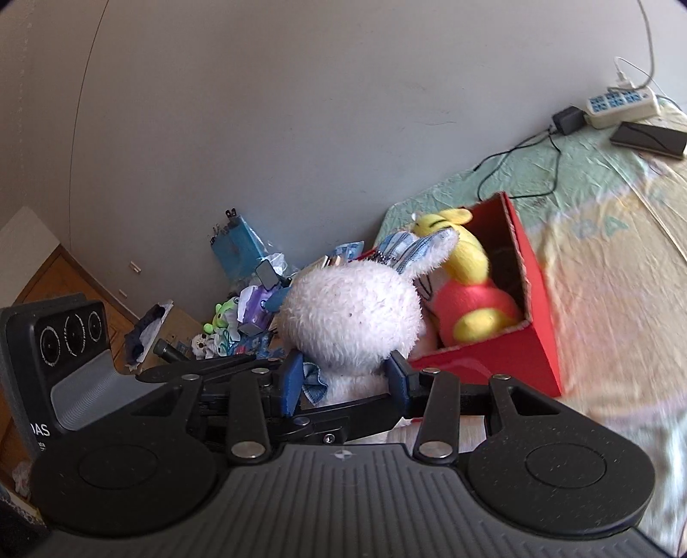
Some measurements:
the red box located at x=515, y=348 further from lens than the rabbit located at x=357, y=313
Answer yes or no.
=> Yes
the camera and the spot at x=595, y=356 more than 0.5 meters apart? Answer yes or no.
=> No
Check whether the distance from the camera to the spot at x=122, y=186 is below 1.9 meters. Answer yes or no.
=> Yes
What distance is the spot at x=388, y=88 from the camera at? Use m.
=> 0.624
